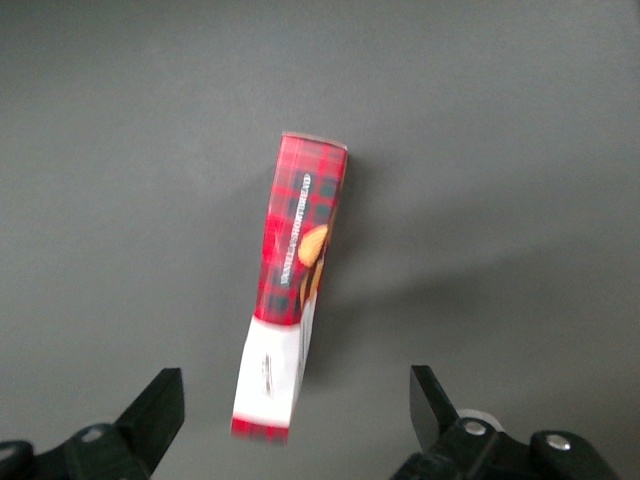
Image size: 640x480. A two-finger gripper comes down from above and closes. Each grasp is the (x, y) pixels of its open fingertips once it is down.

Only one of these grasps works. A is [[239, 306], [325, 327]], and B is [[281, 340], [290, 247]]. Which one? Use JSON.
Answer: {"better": "A", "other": "too_narrow"}

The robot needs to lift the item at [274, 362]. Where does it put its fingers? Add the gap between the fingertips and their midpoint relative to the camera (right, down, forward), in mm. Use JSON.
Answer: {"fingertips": [[248, 281], [324, 297]], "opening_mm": 56, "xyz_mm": [-26, 32, 277]}

